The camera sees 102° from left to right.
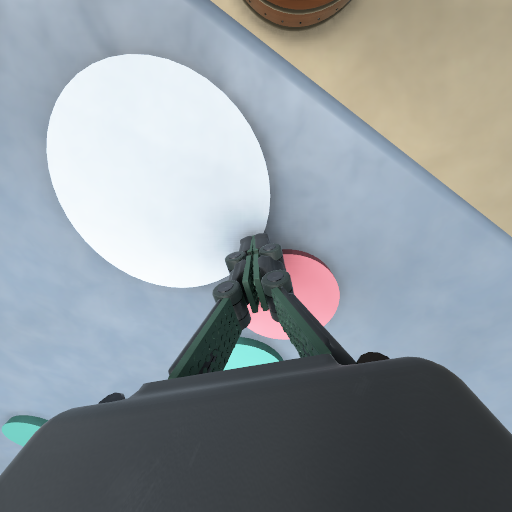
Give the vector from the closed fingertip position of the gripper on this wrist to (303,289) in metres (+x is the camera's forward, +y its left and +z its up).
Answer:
(0.036, -0.047, -0.034)

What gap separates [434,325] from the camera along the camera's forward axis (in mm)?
234

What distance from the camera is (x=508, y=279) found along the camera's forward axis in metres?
0.203

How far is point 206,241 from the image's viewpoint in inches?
7.36

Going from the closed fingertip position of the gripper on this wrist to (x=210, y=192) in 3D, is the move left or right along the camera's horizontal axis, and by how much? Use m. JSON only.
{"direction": "left", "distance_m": 0.038}

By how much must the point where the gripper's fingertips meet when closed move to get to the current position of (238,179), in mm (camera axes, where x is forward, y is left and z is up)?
(-9, 14, 60)

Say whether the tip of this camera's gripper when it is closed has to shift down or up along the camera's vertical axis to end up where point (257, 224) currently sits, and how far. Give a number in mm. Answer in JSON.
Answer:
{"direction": "up", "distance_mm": 27}

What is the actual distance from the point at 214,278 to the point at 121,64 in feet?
0.555

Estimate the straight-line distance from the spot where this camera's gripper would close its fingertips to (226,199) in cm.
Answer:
5.3

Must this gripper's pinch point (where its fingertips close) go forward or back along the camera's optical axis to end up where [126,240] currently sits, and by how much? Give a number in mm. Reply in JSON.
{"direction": "forward", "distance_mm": 20}

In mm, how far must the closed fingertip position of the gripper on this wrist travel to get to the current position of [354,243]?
95

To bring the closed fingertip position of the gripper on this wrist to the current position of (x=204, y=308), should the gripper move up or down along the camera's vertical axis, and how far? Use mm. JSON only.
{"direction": "down", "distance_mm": 61}

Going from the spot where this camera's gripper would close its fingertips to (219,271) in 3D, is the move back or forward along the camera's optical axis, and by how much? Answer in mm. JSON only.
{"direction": "forward", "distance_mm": 30}

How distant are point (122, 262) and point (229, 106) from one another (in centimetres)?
16.7

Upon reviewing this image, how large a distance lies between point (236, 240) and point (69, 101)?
152 millimetres

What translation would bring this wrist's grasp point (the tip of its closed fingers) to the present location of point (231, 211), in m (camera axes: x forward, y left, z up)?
(0.003, 0.021, 0.037)

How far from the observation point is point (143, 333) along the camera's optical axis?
0.260m

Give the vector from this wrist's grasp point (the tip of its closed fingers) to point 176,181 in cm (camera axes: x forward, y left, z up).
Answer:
(-0.6, 6.4, 5.9)

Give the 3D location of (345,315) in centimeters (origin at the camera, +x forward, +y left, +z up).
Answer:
(23.3, -10.1, -6.7)

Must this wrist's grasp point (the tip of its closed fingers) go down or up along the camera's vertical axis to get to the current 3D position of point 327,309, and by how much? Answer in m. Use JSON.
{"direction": "down", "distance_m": 0.056}
